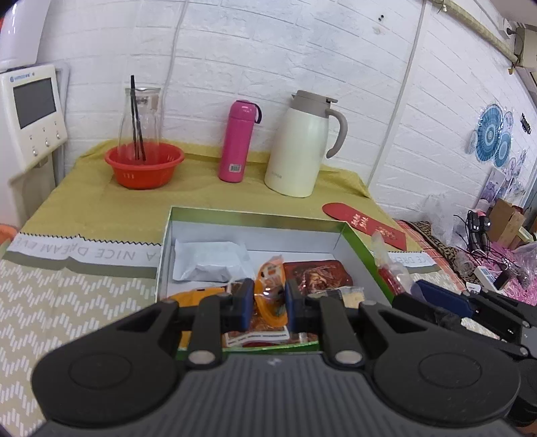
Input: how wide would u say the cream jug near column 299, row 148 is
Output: Approximately 14.8 centimetres.
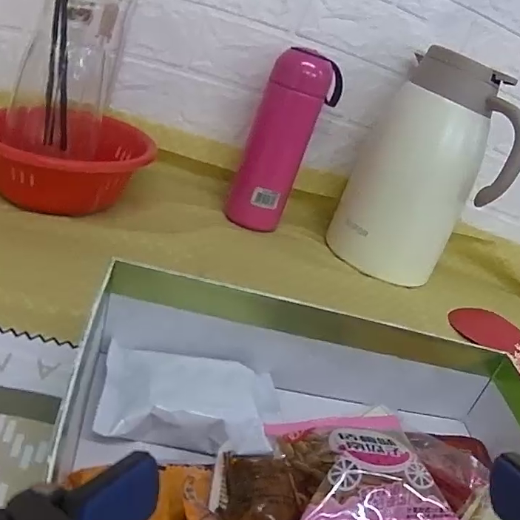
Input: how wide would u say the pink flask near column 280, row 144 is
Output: Approximately 6.3 centimetres.
